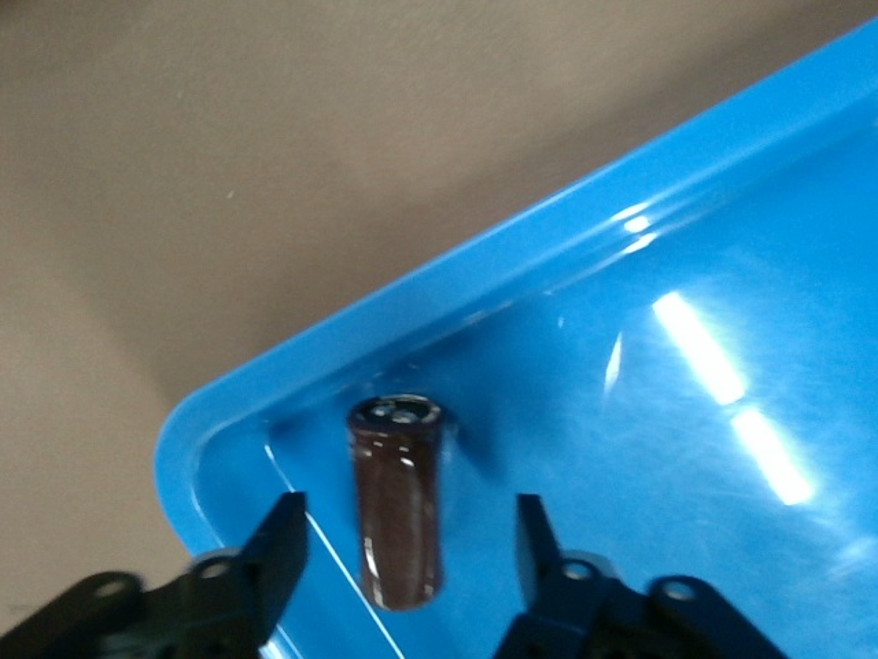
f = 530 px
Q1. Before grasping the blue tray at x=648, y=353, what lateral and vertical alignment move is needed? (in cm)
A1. Relative to where the gripper currently aims, the blue tray lies 7.1 cm to the right and 5.7 cm up.

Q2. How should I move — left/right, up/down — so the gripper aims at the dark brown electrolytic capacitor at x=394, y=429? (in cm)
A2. Getting the TCP in line with the dark brown electrolytic capacitor takes 0.3 cm to the left and 3.7 cm up.

